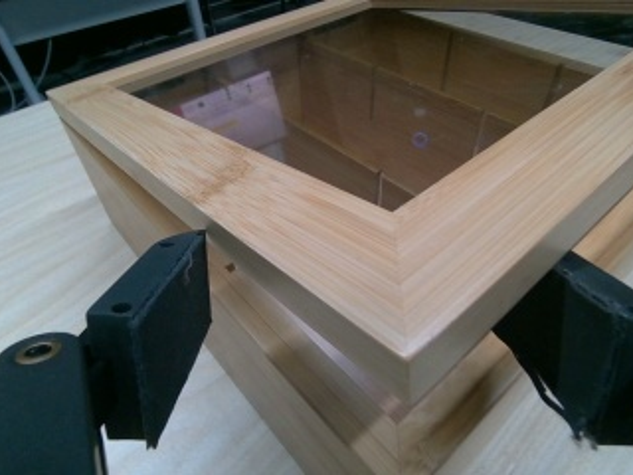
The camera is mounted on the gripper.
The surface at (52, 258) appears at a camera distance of 25.2 centimetres.
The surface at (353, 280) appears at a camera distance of 7.1 centimetres.
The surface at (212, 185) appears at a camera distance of 10.1 centimetres.
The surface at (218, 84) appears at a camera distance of 24.5 centimetres.
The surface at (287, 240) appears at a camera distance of 8.1 centimetres.
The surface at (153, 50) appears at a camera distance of 231.4 centimetres.
